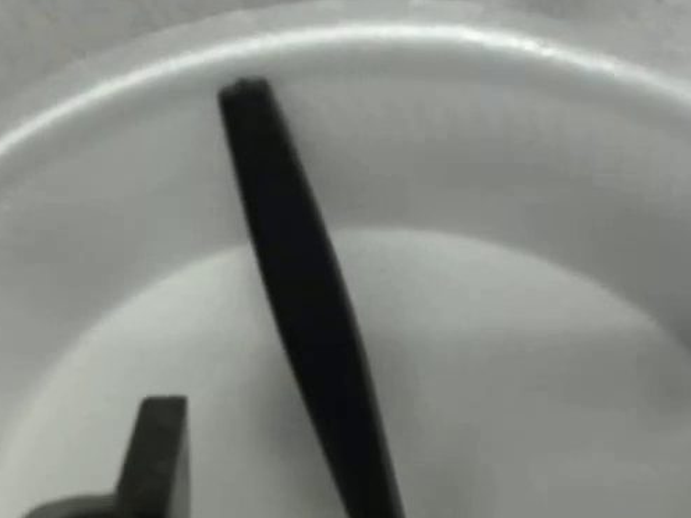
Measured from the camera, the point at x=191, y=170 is 16.2 cm away.
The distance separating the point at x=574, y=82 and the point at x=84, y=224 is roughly 7.9 cm.
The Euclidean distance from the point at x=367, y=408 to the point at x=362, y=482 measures 1.4 cm.
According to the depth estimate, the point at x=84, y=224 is 16.6 cm from the camera.
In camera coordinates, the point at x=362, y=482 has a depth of 16.6 cm.
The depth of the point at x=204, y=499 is 18.6 cm.
